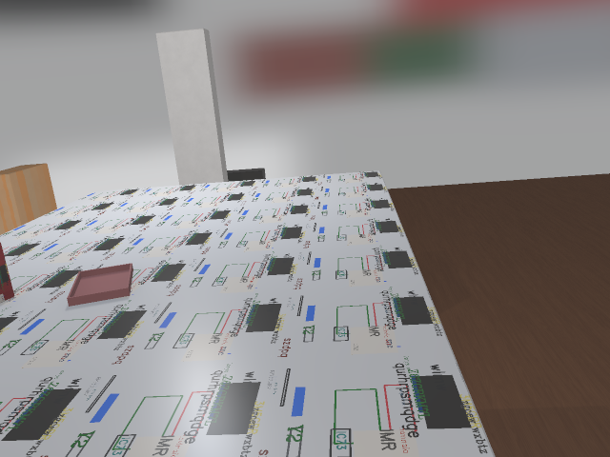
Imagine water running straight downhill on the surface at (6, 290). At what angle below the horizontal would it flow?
90°

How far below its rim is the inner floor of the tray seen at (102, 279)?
0.9 cm

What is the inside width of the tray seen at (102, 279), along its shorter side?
7.4 cm

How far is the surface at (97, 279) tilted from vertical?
89°

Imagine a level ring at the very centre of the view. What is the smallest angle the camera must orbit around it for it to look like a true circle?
74°

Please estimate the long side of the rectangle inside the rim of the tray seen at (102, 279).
10.7 cm

